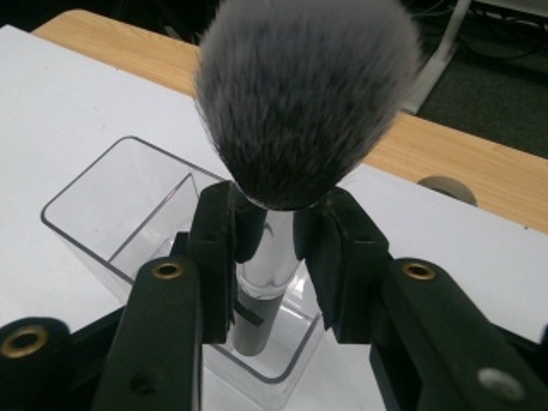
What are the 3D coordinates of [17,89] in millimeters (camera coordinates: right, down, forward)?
(-273, -124, 373)

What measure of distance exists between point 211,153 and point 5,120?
21.7cm

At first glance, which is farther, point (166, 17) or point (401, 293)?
point (166, 17)

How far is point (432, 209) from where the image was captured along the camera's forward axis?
0.921 feet

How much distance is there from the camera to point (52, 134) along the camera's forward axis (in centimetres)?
33.3

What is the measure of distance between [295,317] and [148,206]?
0.11m

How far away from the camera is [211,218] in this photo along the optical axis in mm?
85

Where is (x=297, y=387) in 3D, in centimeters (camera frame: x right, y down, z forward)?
(1.3, 10.3, 21.1)

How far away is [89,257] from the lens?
15.4cm

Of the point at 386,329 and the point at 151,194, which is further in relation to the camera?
the point at 151,194

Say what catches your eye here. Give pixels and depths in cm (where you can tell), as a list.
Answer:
- brush (268, 257): 9.5 cm
- clear plastic organizer (93, 213)

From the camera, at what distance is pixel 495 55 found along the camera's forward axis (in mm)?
1548

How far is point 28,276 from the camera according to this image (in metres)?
0.25

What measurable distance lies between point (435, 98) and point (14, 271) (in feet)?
4.76

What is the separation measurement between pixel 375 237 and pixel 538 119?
1.57 metres

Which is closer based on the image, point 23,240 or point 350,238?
point 350,238

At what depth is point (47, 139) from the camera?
12.96 inches

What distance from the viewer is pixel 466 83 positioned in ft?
4.76
